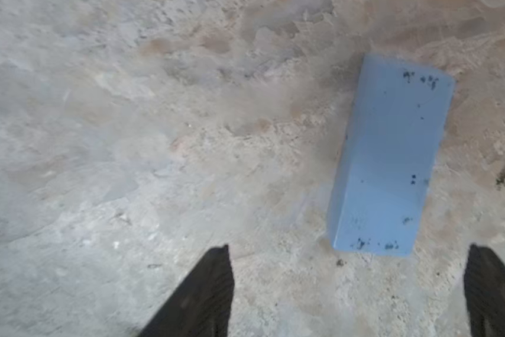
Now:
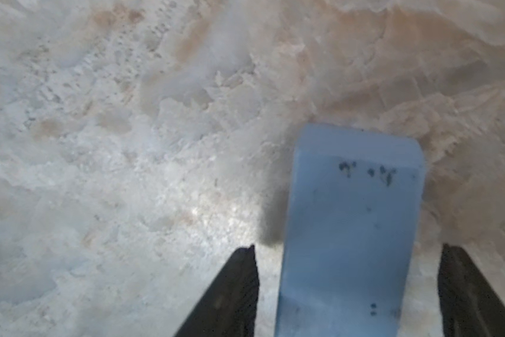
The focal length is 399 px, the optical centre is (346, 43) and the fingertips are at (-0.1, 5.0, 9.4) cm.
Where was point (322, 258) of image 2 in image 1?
[380, 144]
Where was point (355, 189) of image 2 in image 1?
[411, 91]
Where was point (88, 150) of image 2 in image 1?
[189, 66]
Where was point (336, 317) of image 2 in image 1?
[387, 186]
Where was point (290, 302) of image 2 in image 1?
[354, 178]
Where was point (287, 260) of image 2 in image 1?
[350, 150]
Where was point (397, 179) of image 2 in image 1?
[438, 85]
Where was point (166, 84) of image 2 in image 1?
[264, 16]
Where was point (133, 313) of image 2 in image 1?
[206, 208]
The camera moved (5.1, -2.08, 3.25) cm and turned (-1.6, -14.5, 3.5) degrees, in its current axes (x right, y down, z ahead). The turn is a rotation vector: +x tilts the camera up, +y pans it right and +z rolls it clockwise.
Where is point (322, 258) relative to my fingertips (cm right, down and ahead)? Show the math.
Same point in image 1: (380, 144)
Lens distortion: small
Without the rotation = (380, 144) rotated by (1.6, 14.5, -3.5) degrees = (492, 132)
Disparity in x = 492 - 322 = 170 px
Pixels from centre = 492 - 346 = 146 px
Depth = (focal length * move right - pixels from centre * move ahead) / disparity = (399 * 5.1 - 146 * 3.25) / 170 = (2034.9 - 474.5) / 170 = 1560.4 / 170 = 9.2 cm
Right of the camera: about -0.5 cm
Down from the camera: about 4.6 cm
Offset = (right, down, depth) - fingertips = (-0.5, 4.6, 9.2) - (-0.1, 5.0, 9.4) = (-0.4, -0.4, -0.2) cm
If I closed now, would that point be between the fingertips? yes
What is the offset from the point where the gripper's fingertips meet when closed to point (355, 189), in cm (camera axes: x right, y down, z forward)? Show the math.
Same point in image 1: (411, 91)
Lens distortion: small
Without the rotation = (411, 91) rotated by (1.6, 14.5, -3.5) degrees = (524, 75)
Disparity in x = 524 - 355 = 169 px
Pixels from centre = 524 - 346 = 178 px
Depth = (focal length * move right - pixels from centre * move ahead) / disparity = (399 * 5.1 - 178 * 3.25) / 169 = (2034.9 - 578.5) / 169 = 1456.4 / 169 = 8.6 cm
Right of the camera: about 0.2 cm
Down from the camera: about 2.9 cm
Offset = (right, down, depth) - fingertips = (0.2, 2.9, 8.6) - (-0.1, 5.0, 9.4) = (0.3, -2.1, -0.8) cm
If I closed now, would that point be between the fingertips? no
